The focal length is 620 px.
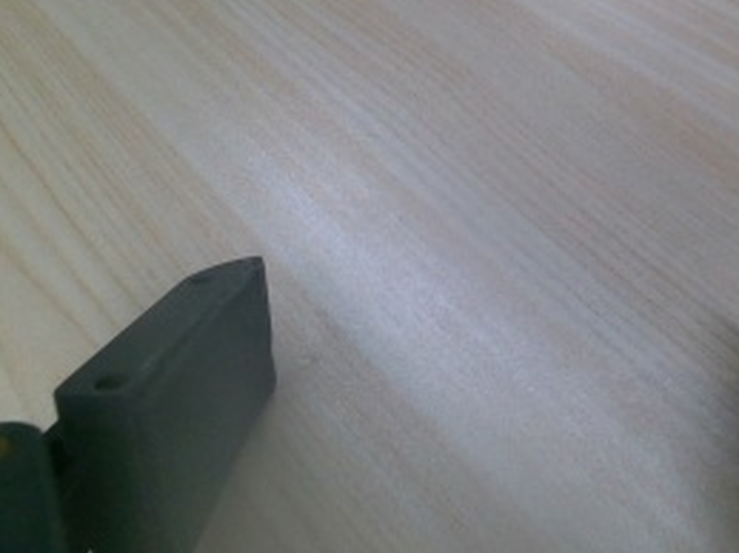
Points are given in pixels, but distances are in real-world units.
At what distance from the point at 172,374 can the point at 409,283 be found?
0.169 ft

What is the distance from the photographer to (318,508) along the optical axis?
0.097 metres

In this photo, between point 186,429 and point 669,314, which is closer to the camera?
point 186,429

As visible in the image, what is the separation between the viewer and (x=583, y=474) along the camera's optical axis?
93 millimetres

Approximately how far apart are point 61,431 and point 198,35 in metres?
0.107

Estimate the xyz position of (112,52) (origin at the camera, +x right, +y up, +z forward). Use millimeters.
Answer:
(-57, 51, 148)

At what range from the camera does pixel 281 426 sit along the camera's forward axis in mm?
104

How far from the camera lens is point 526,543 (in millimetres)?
90

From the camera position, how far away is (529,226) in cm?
11.4

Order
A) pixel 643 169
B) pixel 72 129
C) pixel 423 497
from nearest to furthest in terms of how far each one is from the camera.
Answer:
1. pixel 423 497
2. pixel 643 169
3. pixel 72 129

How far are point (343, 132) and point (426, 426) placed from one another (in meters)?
0.063

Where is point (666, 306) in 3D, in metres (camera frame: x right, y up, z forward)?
(0.052, -0.005, 0.103)

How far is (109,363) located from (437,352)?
53 mm

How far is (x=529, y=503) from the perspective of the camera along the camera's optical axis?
9.2cm

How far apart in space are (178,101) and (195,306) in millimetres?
75

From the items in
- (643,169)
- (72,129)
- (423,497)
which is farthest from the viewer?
(72,129)

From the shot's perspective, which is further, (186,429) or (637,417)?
(637,417)

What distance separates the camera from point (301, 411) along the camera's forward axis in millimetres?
104

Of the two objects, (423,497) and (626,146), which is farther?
(626,146)

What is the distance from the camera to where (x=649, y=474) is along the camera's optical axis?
9.1 centimetres

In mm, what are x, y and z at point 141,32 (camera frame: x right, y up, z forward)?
(-52, 56, 150)

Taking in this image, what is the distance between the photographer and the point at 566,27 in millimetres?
135
